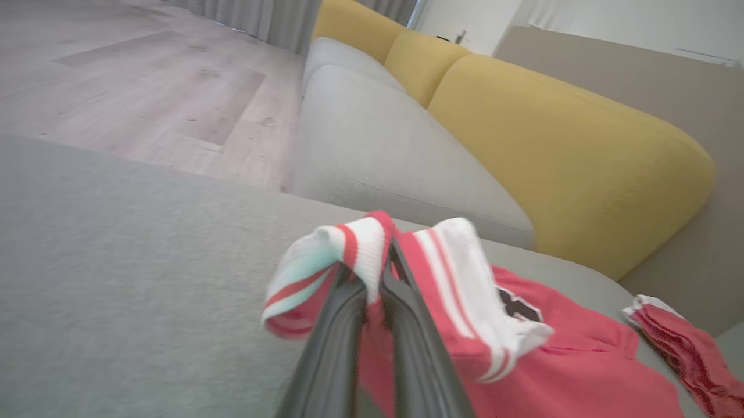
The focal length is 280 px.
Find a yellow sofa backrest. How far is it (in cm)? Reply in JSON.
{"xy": [605, 173], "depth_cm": 63.1}
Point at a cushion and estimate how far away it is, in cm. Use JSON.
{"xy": [383, 161], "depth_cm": 57.5}
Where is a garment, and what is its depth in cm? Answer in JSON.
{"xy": [538, 372], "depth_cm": 17.8}
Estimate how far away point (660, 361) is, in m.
0.347
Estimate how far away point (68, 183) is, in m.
0.214
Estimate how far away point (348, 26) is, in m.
2.254
